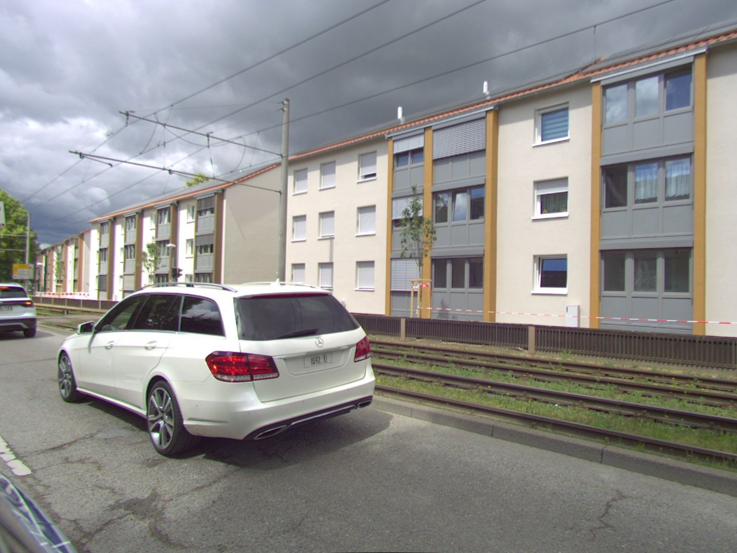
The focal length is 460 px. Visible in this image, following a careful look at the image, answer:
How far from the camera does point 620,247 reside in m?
14.0

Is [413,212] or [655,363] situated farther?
[413,212]

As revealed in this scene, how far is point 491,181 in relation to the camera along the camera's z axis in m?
17.3

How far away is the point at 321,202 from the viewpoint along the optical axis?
81.8ft

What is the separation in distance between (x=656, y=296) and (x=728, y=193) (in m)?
3.35

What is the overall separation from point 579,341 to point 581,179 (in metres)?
7.57

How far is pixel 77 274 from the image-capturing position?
59479 mm

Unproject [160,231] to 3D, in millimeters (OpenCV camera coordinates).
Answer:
(-16948, -3605, 38367)

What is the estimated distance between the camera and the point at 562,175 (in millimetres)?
15866

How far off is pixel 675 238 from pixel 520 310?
5.55 metres

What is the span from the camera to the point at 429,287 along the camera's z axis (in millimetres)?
16583

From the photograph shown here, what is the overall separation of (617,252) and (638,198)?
5.66 feet

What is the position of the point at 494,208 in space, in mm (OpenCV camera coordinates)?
(4826, -2525, 17356)

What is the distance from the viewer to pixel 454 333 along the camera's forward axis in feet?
40.4

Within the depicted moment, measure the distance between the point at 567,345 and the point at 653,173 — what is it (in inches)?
279

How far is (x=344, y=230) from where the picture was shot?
23.6 metres

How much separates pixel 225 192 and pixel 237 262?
185 inches

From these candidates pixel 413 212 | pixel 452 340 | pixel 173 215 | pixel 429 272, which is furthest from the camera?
pixel 173 215

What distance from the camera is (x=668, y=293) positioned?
43.3 feet

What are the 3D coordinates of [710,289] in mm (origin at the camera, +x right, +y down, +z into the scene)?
(9851, 352, 12827)

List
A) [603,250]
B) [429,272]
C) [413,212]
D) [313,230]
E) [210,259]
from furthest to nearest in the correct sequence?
1. [210,259]
2. [313,230]
3. [429,272]
4. [413,212]
5. [603,250]

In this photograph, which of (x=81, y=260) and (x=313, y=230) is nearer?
(x=313, y=230)

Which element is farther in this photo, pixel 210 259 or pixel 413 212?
pixel 210 259
